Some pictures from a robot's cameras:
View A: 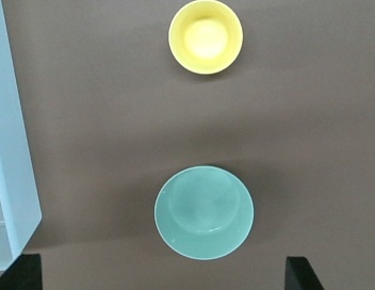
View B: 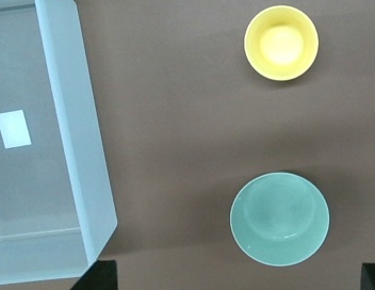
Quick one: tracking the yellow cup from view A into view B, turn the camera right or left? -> right
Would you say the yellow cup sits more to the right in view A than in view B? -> no
